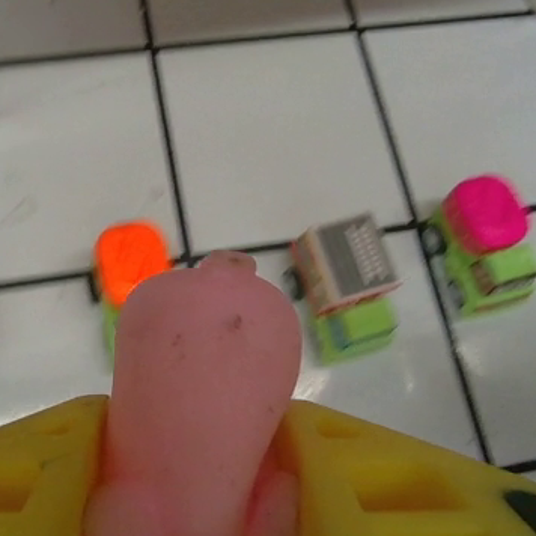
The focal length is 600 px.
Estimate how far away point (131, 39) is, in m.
0.274
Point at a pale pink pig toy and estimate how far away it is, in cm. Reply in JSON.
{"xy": [202, 390], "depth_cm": 8.1}
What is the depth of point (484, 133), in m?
0.273
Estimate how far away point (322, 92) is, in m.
0.273
